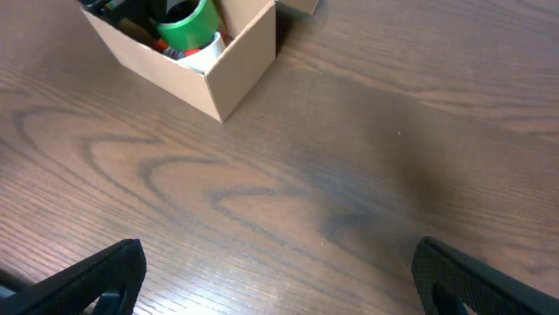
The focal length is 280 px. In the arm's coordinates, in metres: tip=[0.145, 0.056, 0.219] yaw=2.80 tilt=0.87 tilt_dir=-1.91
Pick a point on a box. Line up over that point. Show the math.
Box: at (214, 90)
Where the gripper would land: (279, 279)
Error right in the picture ≈ -0.073 m
Error up in the picture ≈ 0.191 m
Picture right, in the arm's axes = (cos(yaw), sin(yaw)) = (cos(2.80), sin(2.80)) = (-0.942, 0.335)
Picture up, in the arm's axes = (-sin(yaw), cos(yaw)) = (-0.335, -0.942)
Move = error right * picture right + error up * picture up = -0.073 * (-0.942, 0.335) + 0.191 * (-0.335, -0.942) = (0.005, -0.204) m
New position = tip + move = (0.145, 0.056) + (0.005, -0.204) = (0.150, -0.148) m
Length of the move = sqrt(0.005^2 + (-0.204)^2) = 0.204 m
Lined up already (within 0.02 m)? 0.204 >= 0.02, so no
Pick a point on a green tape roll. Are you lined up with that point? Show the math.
Green tape roll: at (187, 34)
Where the gripper would land: (279, 279)
Error right in the picture ≈ -0.110 m
Error up in the picture ≈ 0.264 m
Picture right, in the arm's axes = (cos(yaw), sin(yaw)) = (cos(2.80), sin(2.80)) = (-0.942, 0.335)
Picture up, in the arm's axes = (-sin(yaw), cos(yaw)) = (-0.335, -0.942)
Move = error right * picture right + error up * picture up = -0.110 * (-0.942, 0.335) + 0.264 * (-0.335, -0.942) = (0.015, -0.286) m
New position = tip + move = (0.145, 0.056) + (0.015, -0.286) = (0.160, -0.230) m
Length of the move = sqrt(0.015^2 + (-0.286)^2) = 0.286 m
Lined up (within 0.02 m)? 0.286 >= 0.02, so no
